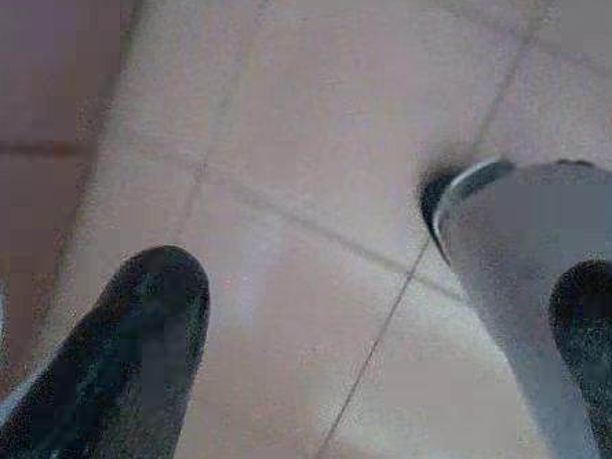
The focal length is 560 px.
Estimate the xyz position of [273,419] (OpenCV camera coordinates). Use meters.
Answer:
(-0.042, 0.252, 0.740)

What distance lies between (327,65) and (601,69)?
0.29 meters

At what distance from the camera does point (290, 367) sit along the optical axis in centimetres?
71.6

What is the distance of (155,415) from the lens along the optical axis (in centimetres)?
7.7

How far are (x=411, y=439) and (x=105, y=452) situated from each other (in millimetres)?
707

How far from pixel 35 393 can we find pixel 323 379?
2.210ft

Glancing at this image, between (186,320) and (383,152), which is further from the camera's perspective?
(383,152)

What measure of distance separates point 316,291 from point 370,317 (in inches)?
2.87

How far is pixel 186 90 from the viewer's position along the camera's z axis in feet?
2.16

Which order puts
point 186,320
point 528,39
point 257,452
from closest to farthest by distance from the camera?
1. point 186,320
2. point 528,39
3. point 257,452

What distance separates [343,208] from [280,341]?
190 mm

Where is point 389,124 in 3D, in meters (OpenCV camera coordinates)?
(0.093, -0.116, 0.623)

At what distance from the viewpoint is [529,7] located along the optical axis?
0.57m

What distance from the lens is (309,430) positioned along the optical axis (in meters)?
0.73

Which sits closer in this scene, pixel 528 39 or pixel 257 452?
pixel 528 39

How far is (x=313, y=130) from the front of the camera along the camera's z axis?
64.2 centimetres

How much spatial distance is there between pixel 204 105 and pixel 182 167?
0.258 feet

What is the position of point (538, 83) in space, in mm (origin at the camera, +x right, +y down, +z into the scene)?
(245, -154, 582)

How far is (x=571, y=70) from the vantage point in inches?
22.54

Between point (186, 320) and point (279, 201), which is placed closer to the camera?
point (186, 320)

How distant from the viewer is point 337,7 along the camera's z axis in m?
0.61

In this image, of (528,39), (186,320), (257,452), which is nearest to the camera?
(186,320)

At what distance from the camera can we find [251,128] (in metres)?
0.66
